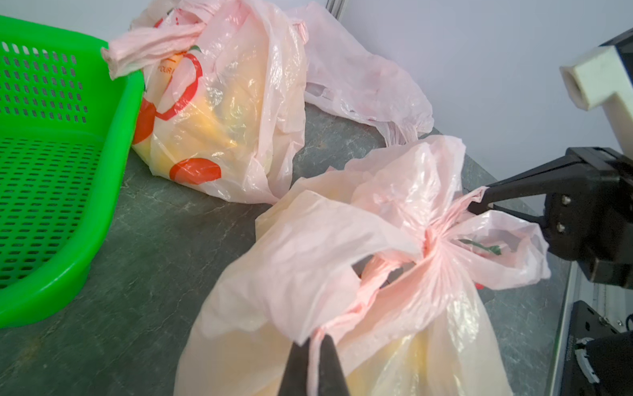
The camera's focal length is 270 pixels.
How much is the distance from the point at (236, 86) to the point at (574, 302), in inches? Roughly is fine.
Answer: Best guess: 22 inches.
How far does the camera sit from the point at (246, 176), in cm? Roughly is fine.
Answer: Looks like 28 centimetres.
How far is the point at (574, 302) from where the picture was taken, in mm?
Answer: 422 millimetres from the camera.
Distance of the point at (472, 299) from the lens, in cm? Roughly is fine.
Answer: 15 centimetres.
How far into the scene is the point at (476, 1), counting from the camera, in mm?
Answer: Its depth is about 549 millimetres.
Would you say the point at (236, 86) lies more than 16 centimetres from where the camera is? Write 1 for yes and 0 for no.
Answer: 1
